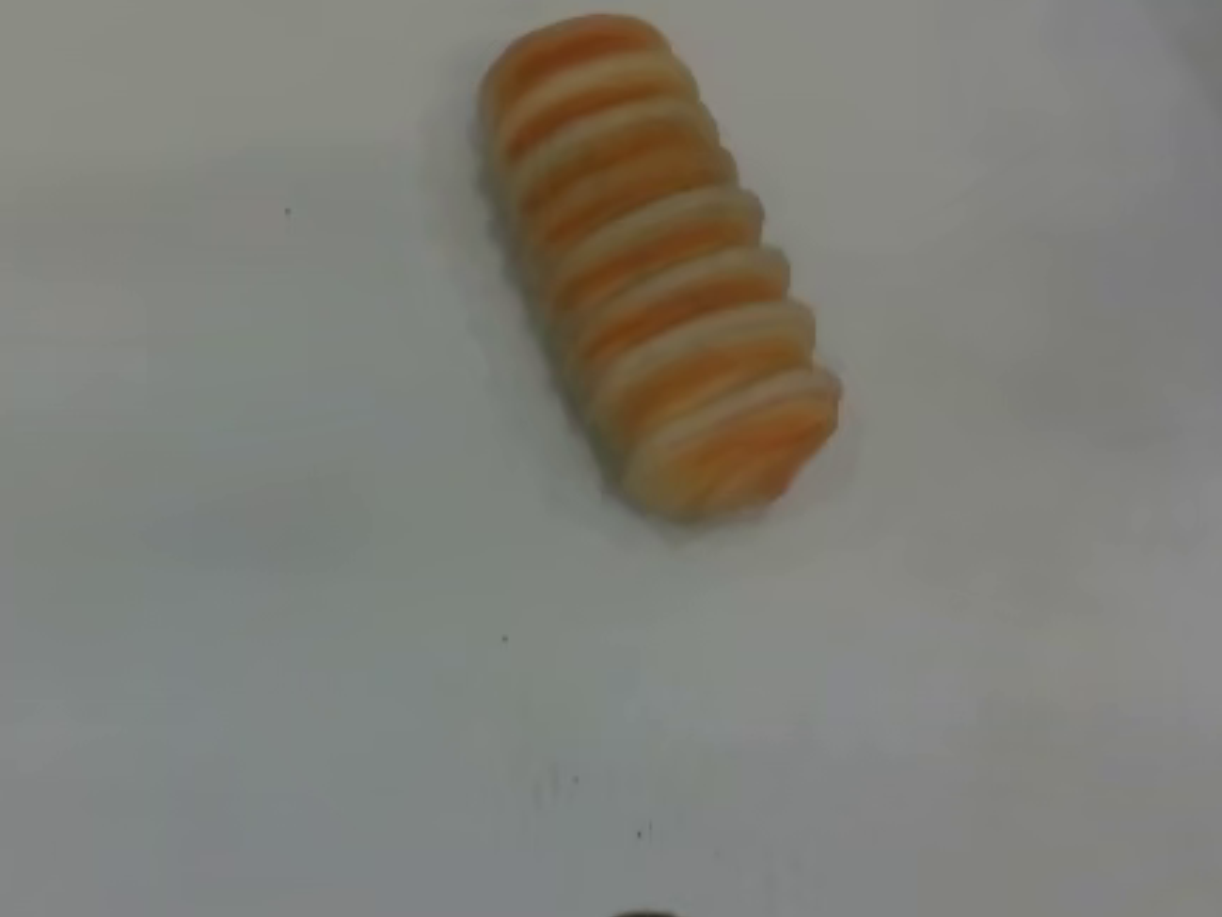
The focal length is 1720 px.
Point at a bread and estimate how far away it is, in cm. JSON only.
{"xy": [658, 260], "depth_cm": 45.3}
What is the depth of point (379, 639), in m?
0.456
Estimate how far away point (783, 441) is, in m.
0.441
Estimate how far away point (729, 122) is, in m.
0.517
